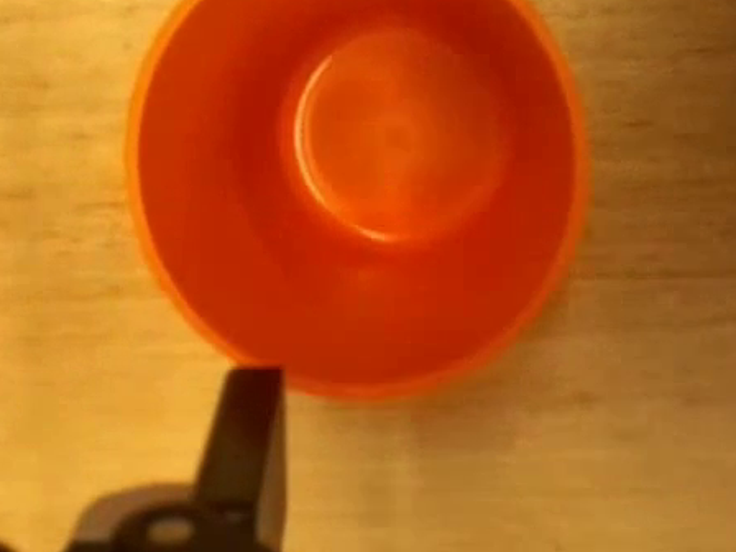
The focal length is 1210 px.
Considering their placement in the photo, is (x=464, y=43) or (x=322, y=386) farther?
(x=464, y=43)

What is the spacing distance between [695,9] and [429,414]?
4.45 inches

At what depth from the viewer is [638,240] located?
0.918ft

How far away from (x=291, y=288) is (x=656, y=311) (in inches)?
3.50

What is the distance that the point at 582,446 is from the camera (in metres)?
0.290

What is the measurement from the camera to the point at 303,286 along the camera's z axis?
0.258 metres

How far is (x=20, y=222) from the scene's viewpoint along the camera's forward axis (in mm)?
295

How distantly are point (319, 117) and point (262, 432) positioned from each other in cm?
15.3

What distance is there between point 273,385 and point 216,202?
4.18 inches

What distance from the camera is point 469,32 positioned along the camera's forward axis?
25.6 centimetres

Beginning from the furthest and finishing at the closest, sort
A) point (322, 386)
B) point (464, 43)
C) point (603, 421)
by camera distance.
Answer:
point (603, 421), point (464, 43), point (322, 386)

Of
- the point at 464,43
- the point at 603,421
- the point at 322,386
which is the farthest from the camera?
the point at 603,421

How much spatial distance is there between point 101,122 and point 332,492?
4.18 inches

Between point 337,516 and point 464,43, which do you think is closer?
point 464,43

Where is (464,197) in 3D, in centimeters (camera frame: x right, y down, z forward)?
(2.2, -1.8, 27.9)

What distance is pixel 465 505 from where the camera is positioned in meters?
0.296

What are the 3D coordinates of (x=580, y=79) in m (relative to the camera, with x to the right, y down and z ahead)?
(0.049, -0.045, 0.275)

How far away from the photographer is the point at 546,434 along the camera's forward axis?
11.45 inches

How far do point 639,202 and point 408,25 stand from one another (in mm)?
67

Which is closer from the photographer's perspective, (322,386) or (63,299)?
(322,386)

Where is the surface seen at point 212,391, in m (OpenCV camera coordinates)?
(-0.038, 0.029, 0.298)

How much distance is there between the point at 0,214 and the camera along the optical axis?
29.6cm

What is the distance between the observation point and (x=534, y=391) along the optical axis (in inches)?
11.39
